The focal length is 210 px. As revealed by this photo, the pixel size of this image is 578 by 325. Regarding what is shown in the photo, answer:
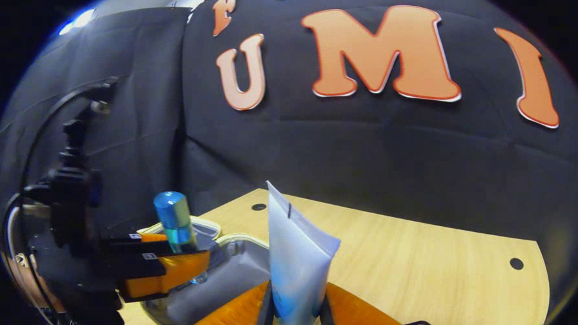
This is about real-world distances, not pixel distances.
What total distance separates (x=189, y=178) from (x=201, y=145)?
21.0 cm

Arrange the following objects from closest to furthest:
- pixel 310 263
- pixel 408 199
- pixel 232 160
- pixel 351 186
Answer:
pixel 310 263, pixel 408 199, pixel 351 186, pixel 232 160

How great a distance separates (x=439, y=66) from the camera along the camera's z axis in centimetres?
32.4

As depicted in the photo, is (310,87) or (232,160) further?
(232,160)

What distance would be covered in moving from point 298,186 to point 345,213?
8.20 inches

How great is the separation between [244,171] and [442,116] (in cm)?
76.5

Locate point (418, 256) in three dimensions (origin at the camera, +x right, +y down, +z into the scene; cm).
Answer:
(30.9, 23.9, 37.1)

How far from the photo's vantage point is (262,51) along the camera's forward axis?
601 millimetres

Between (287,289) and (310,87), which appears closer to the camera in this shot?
(287,289)

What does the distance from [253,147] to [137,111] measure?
24.11 inches

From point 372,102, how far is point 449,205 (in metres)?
0.373

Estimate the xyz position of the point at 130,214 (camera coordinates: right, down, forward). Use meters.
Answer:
(-0.713, 0.227, 0.701)

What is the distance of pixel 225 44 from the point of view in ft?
2.269

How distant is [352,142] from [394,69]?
25.6cm

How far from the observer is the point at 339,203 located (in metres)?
0.663

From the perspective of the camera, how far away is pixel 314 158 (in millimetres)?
648

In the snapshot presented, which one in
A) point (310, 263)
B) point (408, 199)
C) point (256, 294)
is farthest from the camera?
point (408, 199)

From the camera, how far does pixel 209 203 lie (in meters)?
1.002

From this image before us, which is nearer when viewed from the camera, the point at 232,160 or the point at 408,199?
the point at 408,199

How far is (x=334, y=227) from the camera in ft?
1.811

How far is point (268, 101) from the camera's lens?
66.4 cm

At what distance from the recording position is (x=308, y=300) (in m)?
0.086

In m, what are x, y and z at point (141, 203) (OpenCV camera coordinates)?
(-0.675, 0.180, 0.755)
